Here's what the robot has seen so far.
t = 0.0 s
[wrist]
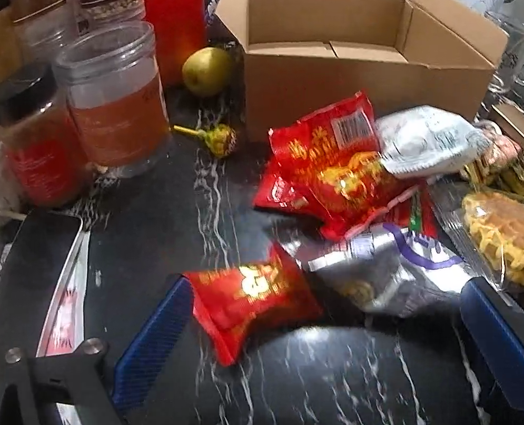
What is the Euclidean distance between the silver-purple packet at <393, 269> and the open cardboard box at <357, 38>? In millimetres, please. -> The distance is about 400 mm.
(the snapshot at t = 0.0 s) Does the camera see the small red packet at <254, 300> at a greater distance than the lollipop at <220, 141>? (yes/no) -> no
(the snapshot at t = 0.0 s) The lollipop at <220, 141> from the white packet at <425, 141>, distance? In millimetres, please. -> It's about 158 mm.
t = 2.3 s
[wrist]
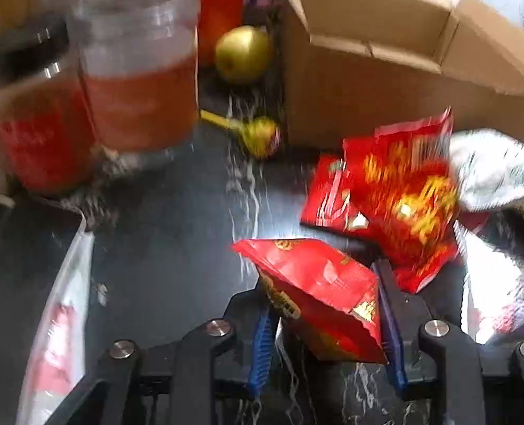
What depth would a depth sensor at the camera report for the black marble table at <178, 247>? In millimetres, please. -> It's 186 mm away.
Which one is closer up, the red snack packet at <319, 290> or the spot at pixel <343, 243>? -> The nearer one is the red snack packet at <319, 290>.
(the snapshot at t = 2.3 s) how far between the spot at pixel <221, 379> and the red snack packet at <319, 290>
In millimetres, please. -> Straight line: 39 mm.
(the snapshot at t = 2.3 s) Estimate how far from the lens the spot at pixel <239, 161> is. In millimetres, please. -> 232 mm.
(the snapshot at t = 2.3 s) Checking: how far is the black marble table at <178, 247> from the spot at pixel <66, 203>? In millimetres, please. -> Around 91 mm, point to point.
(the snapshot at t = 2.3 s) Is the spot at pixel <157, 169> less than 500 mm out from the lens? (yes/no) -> yes
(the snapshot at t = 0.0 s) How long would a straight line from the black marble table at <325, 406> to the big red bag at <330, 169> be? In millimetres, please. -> Somewhere around 145 mm.
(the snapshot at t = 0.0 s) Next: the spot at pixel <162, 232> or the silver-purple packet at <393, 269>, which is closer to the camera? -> The silver-purple packet at <393, 269>.
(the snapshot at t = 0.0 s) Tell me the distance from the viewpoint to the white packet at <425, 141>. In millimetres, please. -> I'd say 191 mm.
